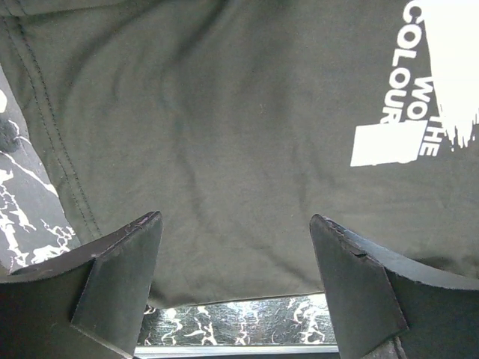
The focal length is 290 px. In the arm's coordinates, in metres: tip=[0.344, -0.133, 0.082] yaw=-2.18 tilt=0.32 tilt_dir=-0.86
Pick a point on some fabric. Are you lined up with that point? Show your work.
Fabric: pixel (242, 119)
Going straight down, the gripper lands at: (230, 156)
Offset right in the picture: about 0.009 m
Offset up in the picture: about 0.028 m
Picture right, in the arm's axes = (cos(yaw), sin(yaw)) = (cos(-2.18), sin(-2.18)) = (-0.572, -0.820)
Picture up, in the arm's axes = (-sin(yaw), cos(yaw)) = (0.820, -0.572)
Move = offset right * picture right + offset up * picture up = 0.009 * (-0.572, -0.820) + 0.028 * (0.820, -0.572) = (0.018, -0.023) m
New position = tip + move = (0.344, -0.133) + (0.018, -0.023) = (0.362, -0.156) m
Length of the move = sqrt(0.018^2 + (-0.023)^2) = 0.029 m
Lined up (within 0.02 m)? 0.029 >= 0.02, so no
